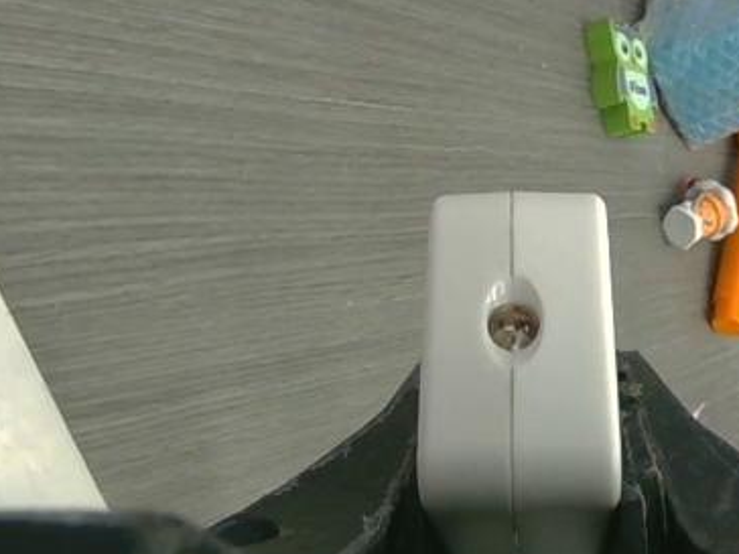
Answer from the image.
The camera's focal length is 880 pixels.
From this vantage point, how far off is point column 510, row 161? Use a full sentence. The range from the camera to point column 510, row 161 is 17.4 inches.
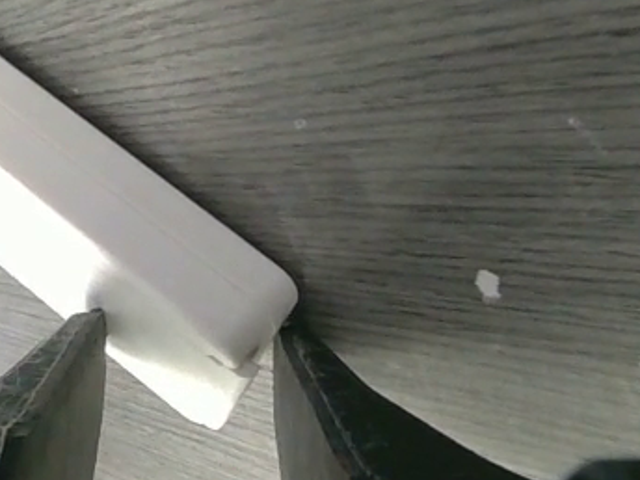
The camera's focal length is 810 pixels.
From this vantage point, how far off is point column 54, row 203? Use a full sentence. The range from the camera to point column 54, row 203 is 5.1 inches.
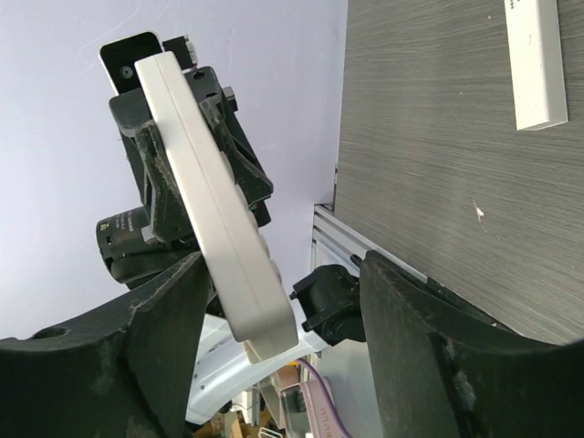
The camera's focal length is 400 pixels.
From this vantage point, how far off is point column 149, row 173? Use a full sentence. The range from the camera to point column 149, row 173 is 6.5 inches.
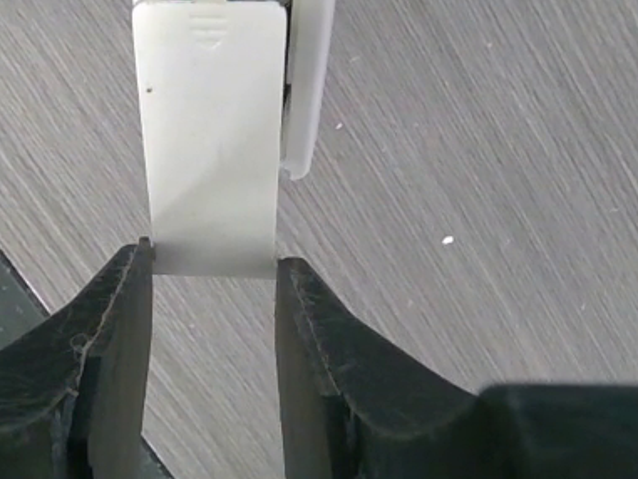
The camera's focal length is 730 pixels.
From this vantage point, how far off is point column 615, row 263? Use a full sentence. The range from the camera to point column 615, row 263 is 15.3 inches.
